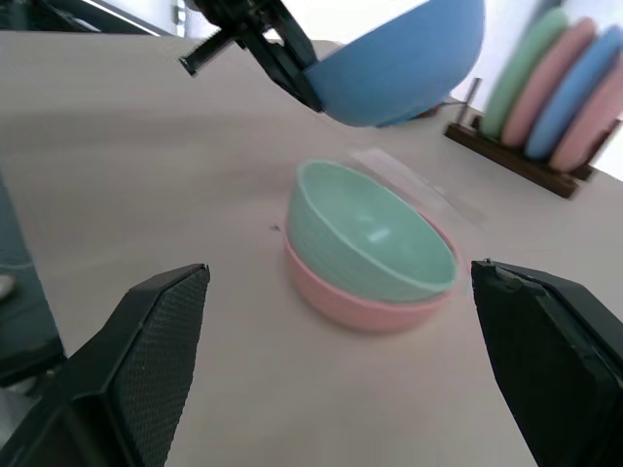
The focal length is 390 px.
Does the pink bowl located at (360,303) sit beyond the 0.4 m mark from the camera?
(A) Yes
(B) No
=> (B)
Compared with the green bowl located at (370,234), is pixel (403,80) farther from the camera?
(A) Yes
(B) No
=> (B)
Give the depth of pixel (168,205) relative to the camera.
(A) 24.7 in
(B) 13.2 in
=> (B)
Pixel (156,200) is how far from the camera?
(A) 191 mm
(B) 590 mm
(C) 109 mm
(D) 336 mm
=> (D)
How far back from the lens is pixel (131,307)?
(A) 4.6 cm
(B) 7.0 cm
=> (B)
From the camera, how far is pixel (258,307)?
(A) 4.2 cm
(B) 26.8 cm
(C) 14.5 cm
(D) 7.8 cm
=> (B)
